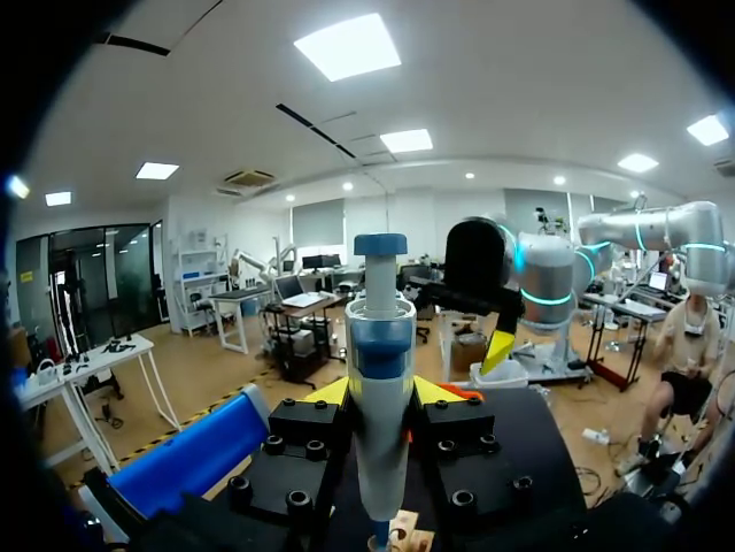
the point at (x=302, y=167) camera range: 345.5 centimeters
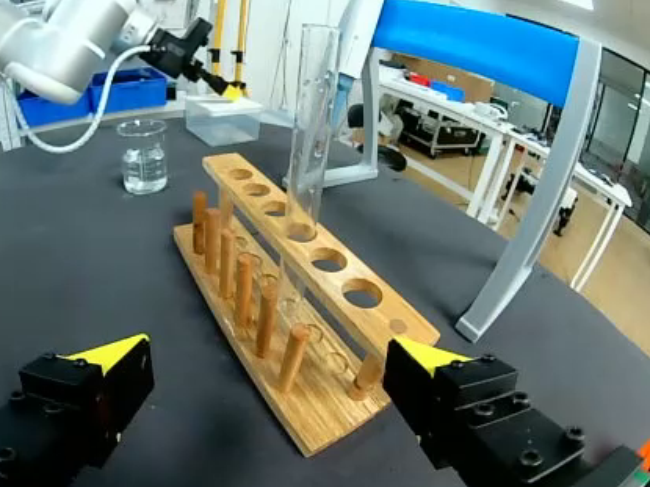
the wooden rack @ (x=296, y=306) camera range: 22.3 centimeters
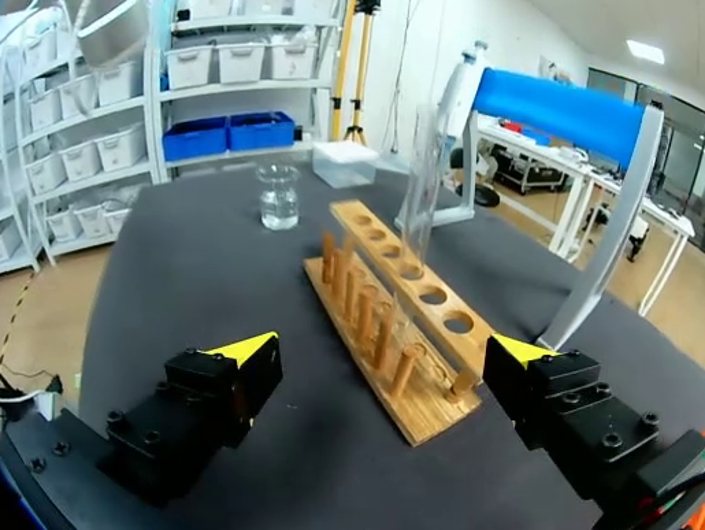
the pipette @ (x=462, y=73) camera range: 28.9 centimeters
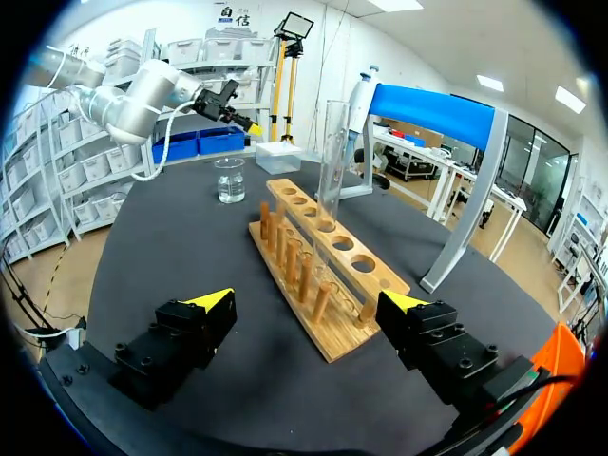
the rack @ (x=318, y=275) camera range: 22.6 centimeters
